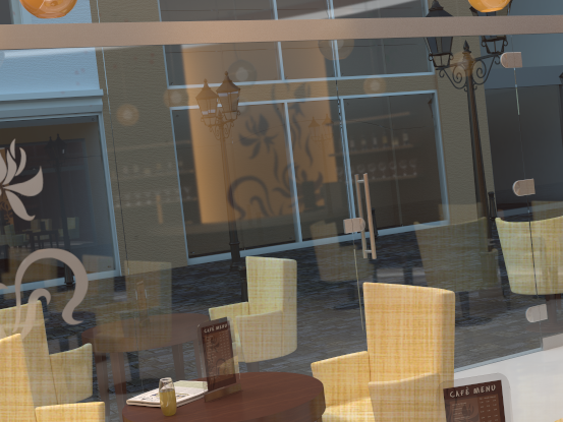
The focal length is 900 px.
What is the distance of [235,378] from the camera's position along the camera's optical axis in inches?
156

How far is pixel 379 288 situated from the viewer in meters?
4.53

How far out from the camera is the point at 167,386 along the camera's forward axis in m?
3.66

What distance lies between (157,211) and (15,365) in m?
1.77

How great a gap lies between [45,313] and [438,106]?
3202 millimetres

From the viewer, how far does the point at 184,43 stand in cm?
574

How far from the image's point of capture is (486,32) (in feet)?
22.6

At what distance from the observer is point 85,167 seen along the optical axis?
5437 mm

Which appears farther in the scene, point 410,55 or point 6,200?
point 410,55

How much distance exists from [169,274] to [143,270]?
17 cm

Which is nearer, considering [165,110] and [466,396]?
[466,396]

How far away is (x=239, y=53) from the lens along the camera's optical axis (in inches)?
233

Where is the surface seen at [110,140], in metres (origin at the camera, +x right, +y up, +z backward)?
(-1.04, 0.43, -5.51)

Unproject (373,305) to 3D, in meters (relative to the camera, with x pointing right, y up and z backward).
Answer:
(0.46, -0.48, -4.53)

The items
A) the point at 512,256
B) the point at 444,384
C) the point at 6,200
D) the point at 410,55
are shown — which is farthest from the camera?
the point at 512,256

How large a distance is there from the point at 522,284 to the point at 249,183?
2.47 metres

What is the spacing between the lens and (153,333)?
562 centimetres

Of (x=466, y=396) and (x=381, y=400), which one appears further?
(x=381, y=400)

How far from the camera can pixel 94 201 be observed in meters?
5.46

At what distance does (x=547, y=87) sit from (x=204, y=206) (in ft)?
10.2

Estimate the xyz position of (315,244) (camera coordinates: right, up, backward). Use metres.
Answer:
(0.23, -0.23, -6.17)

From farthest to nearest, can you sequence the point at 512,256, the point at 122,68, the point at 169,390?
the point at 512,256, the point at 122,68, the point at 169,390

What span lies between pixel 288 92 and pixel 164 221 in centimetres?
124
